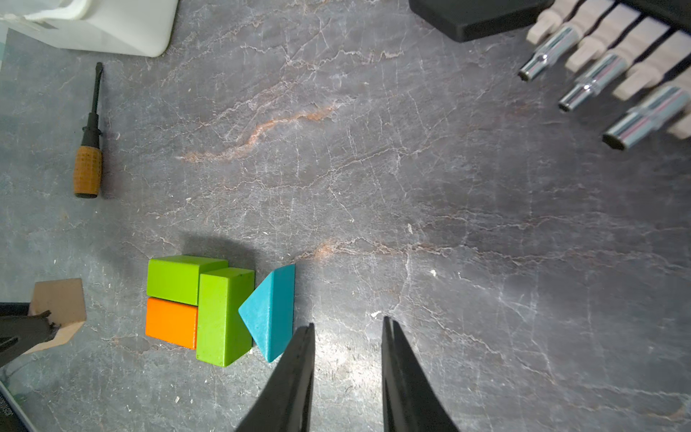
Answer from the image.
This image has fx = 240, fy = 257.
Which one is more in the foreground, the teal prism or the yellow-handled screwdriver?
The teal prism sits closer.
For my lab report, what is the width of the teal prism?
Probably around 40 millimeters.
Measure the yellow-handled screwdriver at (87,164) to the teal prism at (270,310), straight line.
Best guess: 293 millimeters.
